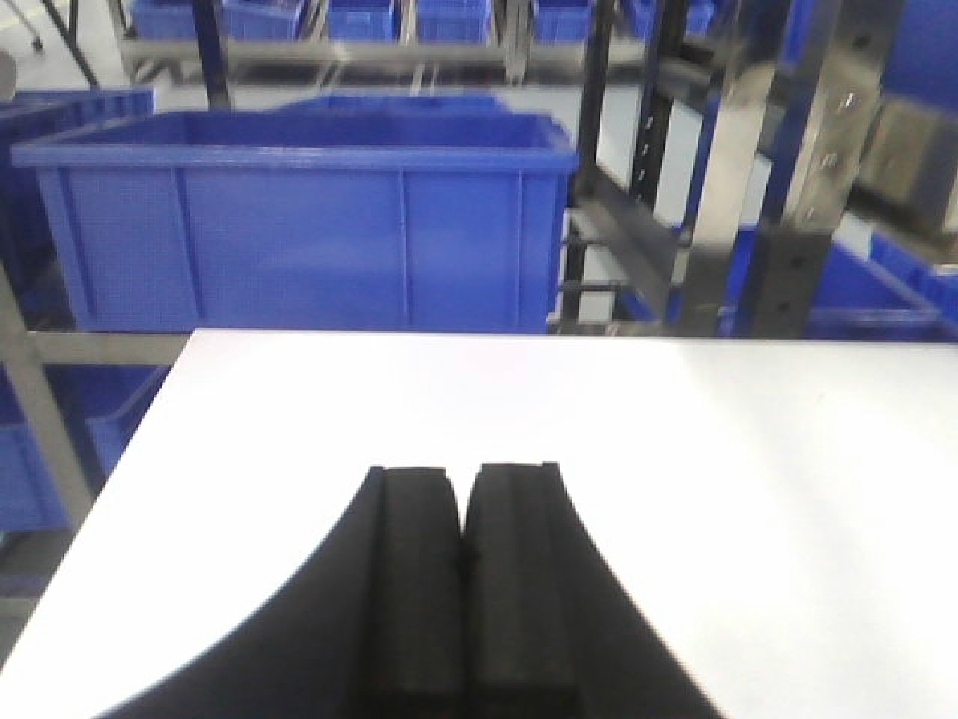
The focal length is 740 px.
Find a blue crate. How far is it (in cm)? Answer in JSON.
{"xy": [300, 226], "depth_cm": 63.1}
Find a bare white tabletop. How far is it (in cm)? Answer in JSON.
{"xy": [719, 451], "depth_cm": 48.2}
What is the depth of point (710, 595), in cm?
39.1
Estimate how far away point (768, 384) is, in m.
0.54
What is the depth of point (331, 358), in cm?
55.8
